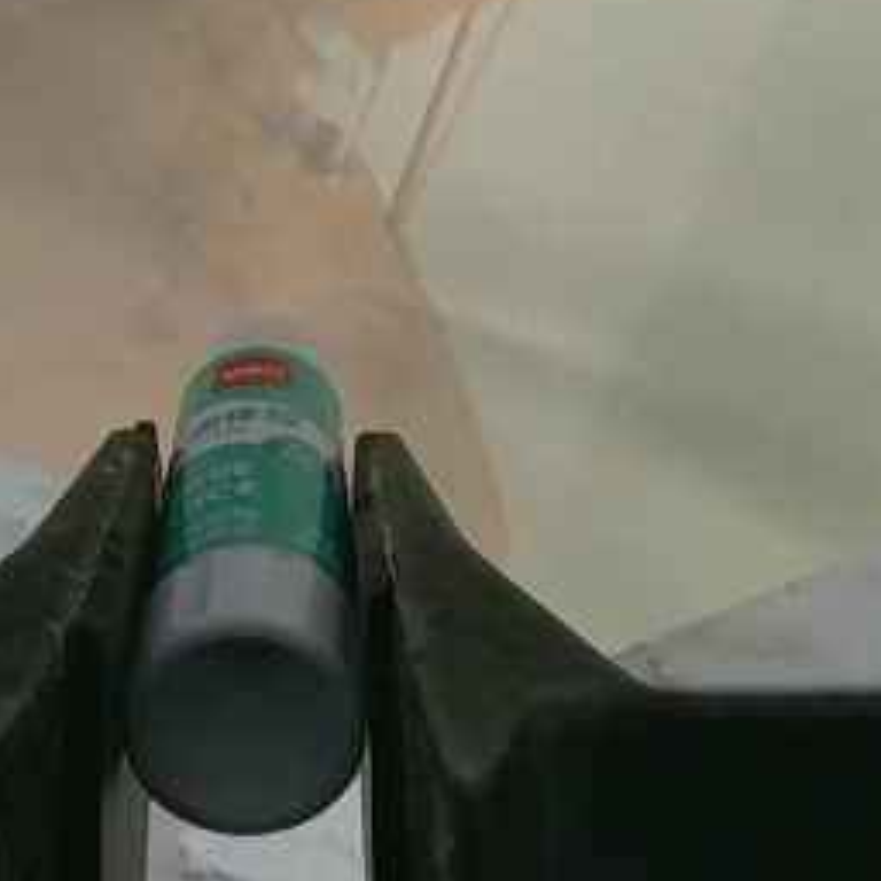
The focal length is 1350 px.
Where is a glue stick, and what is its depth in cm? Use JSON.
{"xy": [242, 707], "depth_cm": 10.4}
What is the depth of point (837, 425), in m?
0.206
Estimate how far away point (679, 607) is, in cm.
22.1
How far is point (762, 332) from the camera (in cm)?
20.3
